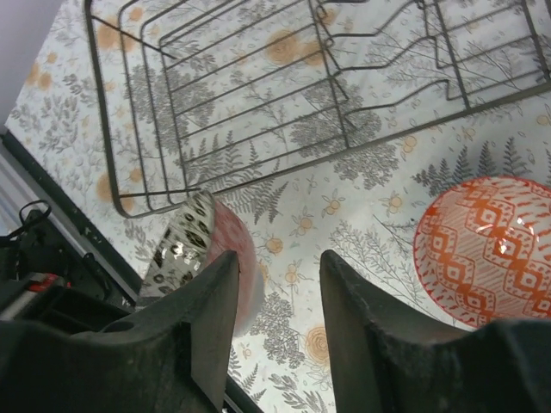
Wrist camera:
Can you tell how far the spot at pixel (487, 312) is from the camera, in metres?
0.292 m or so.

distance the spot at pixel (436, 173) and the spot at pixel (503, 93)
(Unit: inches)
The distance is about 3.5 in.

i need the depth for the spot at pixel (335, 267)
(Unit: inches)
It's 4.6 in away.

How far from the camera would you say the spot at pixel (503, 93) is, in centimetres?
It's roughly 32.6 cm from the lens.

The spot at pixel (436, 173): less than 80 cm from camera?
Yep

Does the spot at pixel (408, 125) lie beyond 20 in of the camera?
Nope

